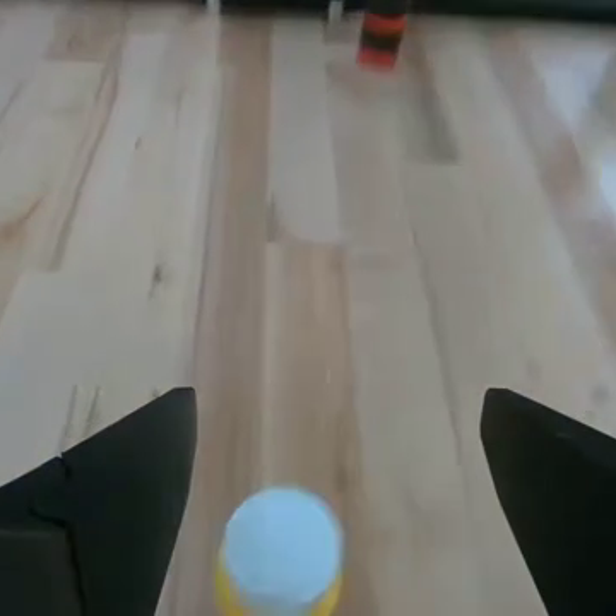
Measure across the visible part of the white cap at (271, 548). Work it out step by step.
True size ≈ 2.7 cm
Endpoints: (223, 548), (341, 548)
Size in the image = 341 − 223 = 118 px
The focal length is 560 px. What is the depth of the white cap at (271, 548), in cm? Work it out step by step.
Depth = focal length × true size ÷ size in the image = 560 × 2.7 ÷ 118 = 12.8 cm
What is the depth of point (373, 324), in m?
0.288
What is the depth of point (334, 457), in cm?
24.3
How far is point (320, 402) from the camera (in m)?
0.258
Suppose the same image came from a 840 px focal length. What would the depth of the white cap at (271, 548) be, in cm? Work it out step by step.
Depth = focal length × true size ÷ size in the image = 840 × 2.7 ÷ 118 = 19.2 cm
